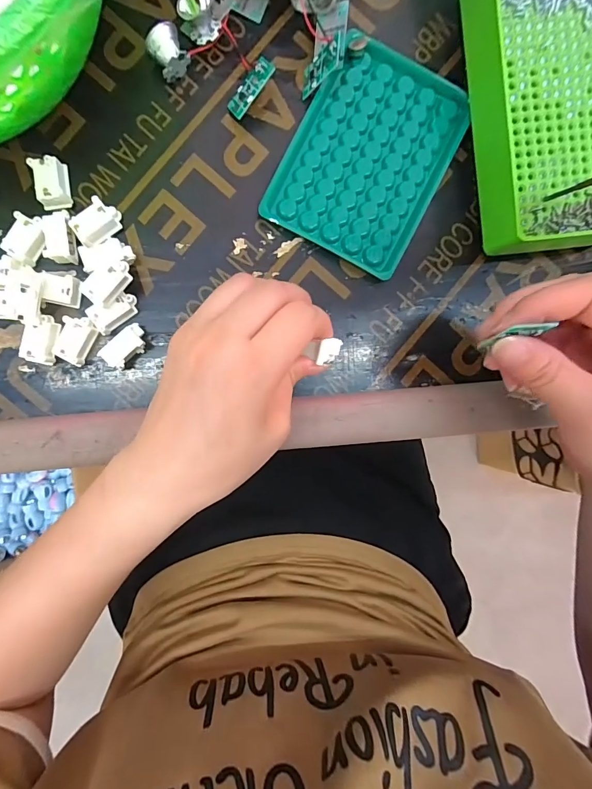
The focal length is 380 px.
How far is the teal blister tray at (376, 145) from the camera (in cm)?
24.2
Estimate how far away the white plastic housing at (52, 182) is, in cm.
23.0
